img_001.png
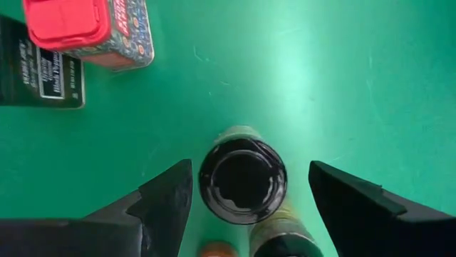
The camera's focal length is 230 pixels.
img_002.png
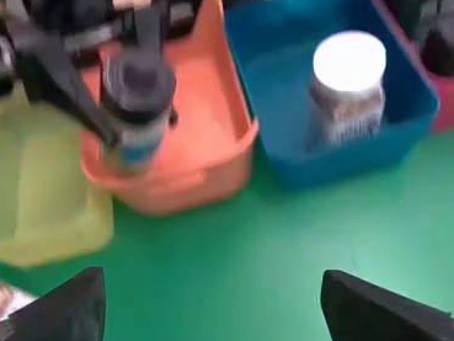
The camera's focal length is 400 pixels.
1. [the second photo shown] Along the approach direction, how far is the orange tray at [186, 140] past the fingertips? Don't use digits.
thirty-one centimetres
